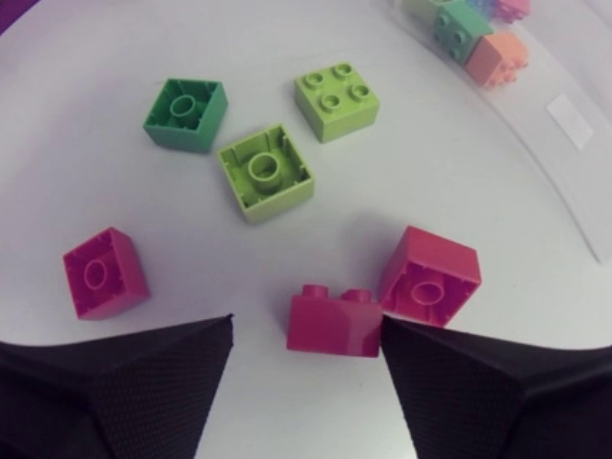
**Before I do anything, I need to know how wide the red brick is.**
2.0 centimetres

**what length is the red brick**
Maybe 3.2 centimetres.

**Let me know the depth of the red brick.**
It's 10.6 centimetres away.

